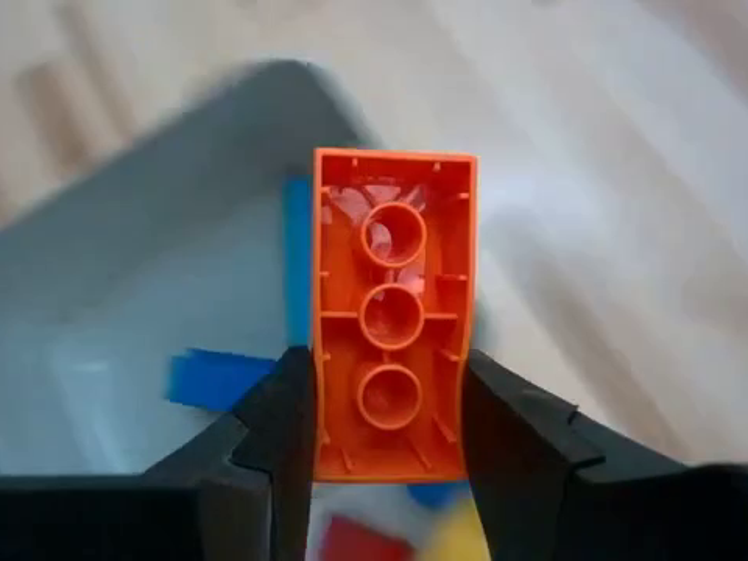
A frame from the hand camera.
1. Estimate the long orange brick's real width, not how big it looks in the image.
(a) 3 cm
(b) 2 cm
(a) 3 cm
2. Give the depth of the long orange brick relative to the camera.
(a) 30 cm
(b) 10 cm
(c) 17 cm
(b) 10 cm
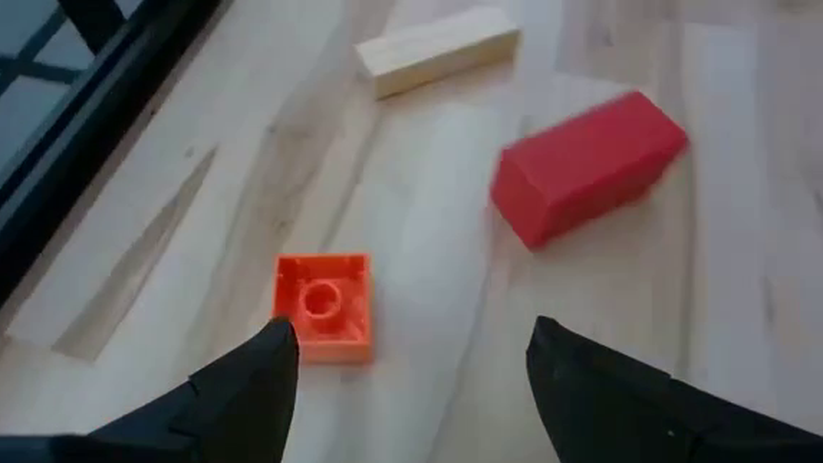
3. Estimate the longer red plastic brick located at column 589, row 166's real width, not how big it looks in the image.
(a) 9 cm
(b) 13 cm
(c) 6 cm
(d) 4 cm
(d) 4 cm
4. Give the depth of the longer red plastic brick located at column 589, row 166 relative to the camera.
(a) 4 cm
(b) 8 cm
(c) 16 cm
(c) 16 cm
